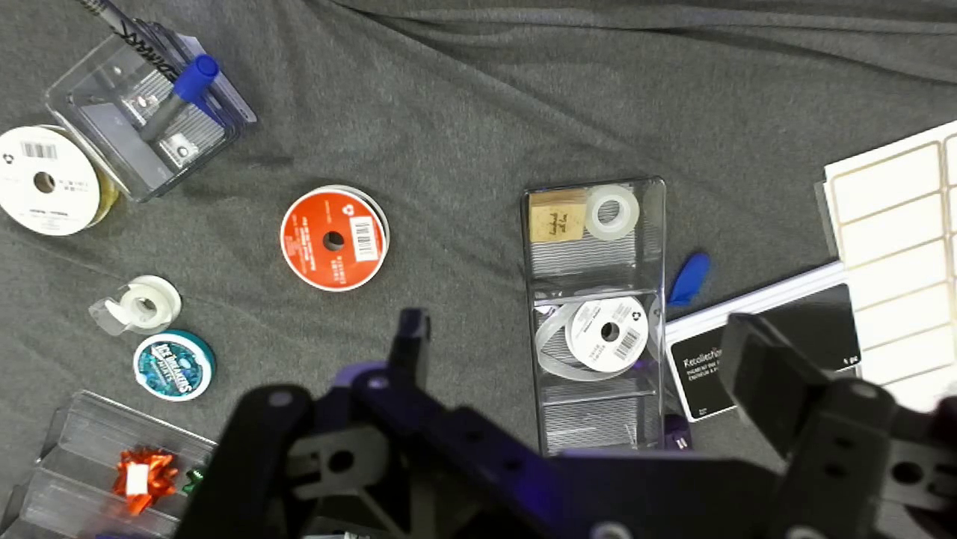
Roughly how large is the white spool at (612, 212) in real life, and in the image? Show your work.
True size ~ 5.3 cm
Opposite edges: (612, 185), (612, 239)
Apparent size = 239 - 185 = 54 px
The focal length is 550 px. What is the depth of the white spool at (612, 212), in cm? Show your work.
Distance from the camera = focal length * true size / apparent size = 550 * 5.3 / 54 = 54.0 cm
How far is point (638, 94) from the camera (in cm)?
50.2
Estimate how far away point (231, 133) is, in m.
0.446
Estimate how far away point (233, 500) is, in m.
0.082
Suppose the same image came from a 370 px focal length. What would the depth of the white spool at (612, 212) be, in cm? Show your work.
Distance from the camera = focal length * true size / apparent size = 370 * 5.3 / 54 = 36.3 cm
